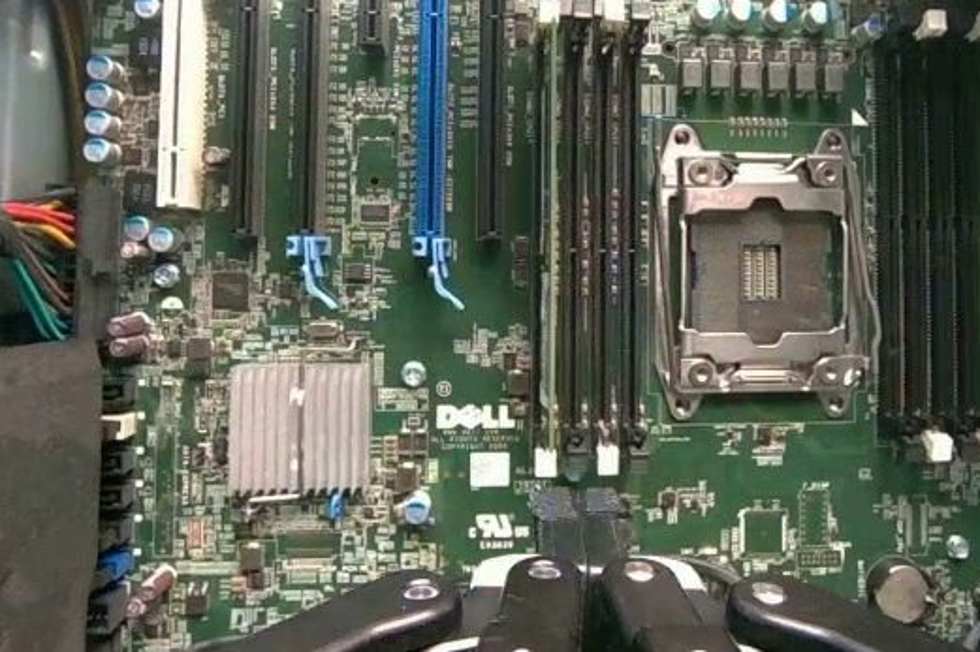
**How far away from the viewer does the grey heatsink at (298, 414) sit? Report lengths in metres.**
about 0.246 metres

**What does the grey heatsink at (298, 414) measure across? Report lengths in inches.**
about 1.8 inches

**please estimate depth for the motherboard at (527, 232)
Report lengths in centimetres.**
about 26.3 centimetres

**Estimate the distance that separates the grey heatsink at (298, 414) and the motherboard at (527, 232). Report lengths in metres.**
about 0.099 metres

